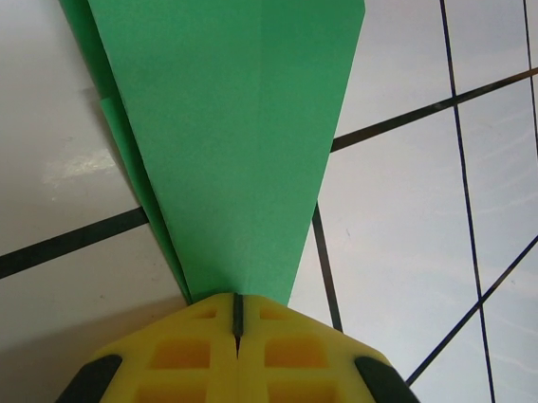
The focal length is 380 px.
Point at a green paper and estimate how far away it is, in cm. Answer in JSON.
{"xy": [229, 43], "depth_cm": 8.8}
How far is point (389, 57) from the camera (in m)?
0.137
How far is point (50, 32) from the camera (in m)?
0.072
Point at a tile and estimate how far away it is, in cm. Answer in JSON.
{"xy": [498, 137], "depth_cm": 19.5}
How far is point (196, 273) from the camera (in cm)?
8.9
